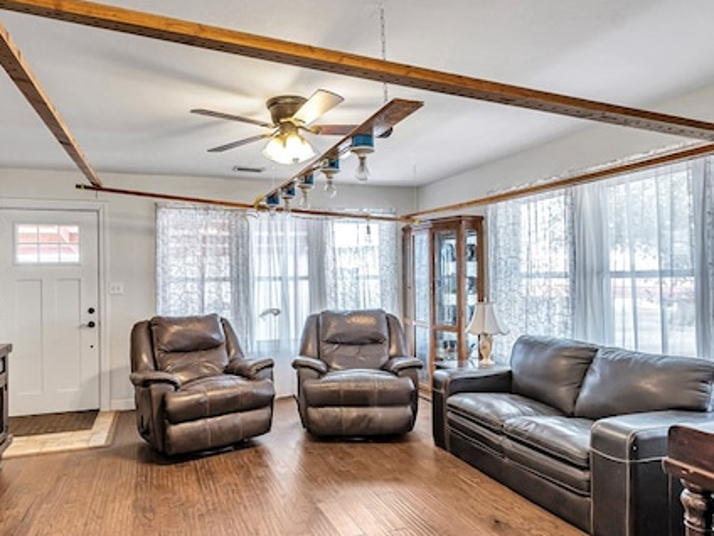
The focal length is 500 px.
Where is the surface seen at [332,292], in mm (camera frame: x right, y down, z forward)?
(-292, 269, 5490)

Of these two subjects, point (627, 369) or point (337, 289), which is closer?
point (627, 369)

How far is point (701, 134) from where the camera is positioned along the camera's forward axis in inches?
77.7

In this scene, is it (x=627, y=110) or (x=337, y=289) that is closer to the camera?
(x=627, y=110)

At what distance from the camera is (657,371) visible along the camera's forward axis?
2.94 m

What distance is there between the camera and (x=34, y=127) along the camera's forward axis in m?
3.20

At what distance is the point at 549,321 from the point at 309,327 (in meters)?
2.05

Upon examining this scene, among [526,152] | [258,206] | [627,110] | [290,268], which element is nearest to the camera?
[627,110]

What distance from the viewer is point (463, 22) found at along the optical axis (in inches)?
82.8

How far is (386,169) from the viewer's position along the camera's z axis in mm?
5015

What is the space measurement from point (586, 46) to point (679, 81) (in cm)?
89

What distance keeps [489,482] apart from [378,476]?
0.68 meters

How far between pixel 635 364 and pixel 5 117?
4.16 metres

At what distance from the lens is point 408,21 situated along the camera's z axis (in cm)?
205

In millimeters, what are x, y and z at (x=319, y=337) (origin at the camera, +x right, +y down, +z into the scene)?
(-374, 656, 4648)

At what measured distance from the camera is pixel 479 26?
214 cm

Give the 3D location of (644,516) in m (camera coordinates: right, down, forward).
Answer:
(1.28, 1.12, 2.40)

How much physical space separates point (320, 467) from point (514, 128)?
2786 millimetres

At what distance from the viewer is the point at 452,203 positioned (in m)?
5.43

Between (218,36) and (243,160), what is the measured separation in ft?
10.9

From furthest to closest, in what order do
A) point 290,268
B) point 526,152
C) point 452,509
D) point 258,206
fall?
point 290,268 > point 526,152 > point 258,206 > point 452,509

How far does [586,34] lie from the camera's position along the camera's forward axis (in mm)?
2283

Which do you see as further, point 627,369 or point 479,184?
point 479,184
